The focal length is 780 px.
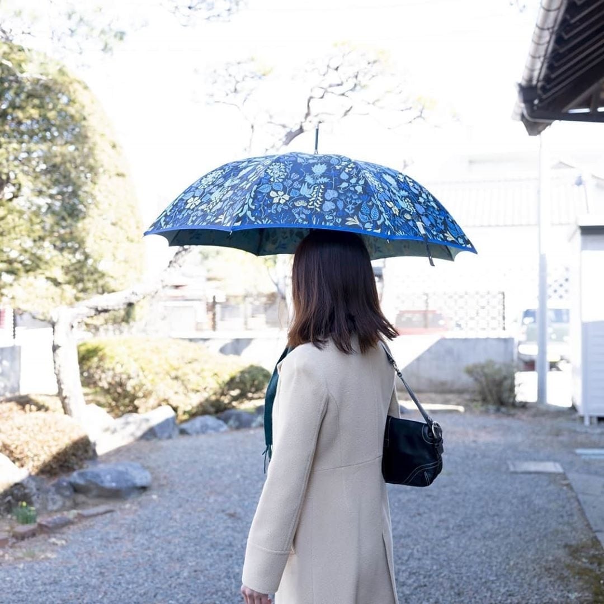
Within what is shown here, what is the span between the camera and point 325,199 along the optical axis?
7.47 ft

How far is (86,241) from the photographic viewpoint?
906cm

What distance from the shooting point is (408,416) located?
10.4 m

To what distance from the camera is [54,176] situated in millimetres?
8492

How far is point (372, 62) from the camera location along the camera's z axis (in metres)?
8.97

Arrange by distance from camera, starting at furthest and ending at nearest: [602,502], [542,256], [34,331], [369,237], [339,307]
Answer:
1. [34,331]
2. [542,256]
3. [602,502]
4. [369,237]
5. [339,307]

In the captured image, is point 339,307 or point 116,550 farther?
point 116,550

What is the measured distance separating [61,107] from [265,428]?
7.23 meters

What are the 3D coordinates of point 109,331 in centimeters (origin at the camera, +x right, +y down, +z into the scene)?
(-399, 61, 1614)

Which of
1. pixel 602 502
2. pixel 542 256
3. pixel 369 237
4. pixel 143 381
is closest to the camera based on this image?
pixel 369 237

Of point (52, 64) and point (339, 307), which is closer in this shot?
point (339, 307)

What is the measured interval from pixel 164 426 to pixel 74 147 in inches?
131

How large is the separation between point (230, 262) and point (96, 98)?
2465 centimetres

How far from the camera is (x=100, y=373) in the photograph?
10.3 m

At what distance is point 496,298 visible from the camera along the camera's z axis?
14109mm

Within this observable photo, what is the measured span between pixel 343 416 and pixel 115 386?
8679mm

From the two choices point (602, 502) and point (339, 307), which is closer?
point (339, 307)

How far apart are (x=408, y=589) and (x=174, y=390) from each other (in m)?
6.40

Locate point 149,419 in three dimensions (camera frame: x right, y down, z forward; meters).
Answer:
(-1.78, 1.37, 9.09)

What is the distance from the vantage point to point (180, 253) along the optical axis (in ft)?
29.9

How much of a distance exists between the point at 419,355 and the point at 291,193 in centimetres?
1141

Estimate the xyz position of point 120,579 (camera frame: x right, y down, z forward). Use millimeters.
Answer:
(-1002, 1530, 4301)

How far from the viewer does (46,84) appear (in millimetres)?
8266
